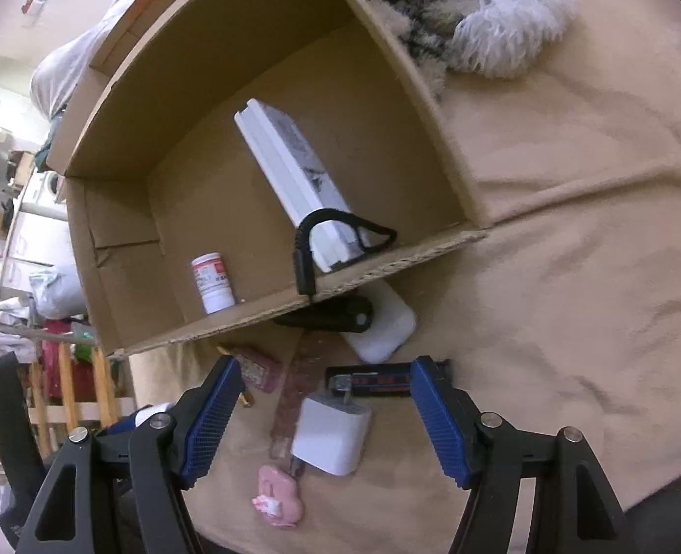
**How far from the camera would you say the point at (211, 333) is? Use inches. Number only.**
5.2

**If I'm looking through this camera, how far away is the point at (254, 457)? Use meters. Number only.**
0.202

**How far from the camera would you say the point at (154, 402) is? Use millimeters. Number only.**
283

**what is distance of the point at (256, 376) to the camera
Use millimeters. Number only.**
210

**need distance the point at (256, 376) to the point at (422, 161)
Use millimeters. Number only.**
188

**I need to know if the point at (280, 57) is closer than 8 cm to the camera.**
No

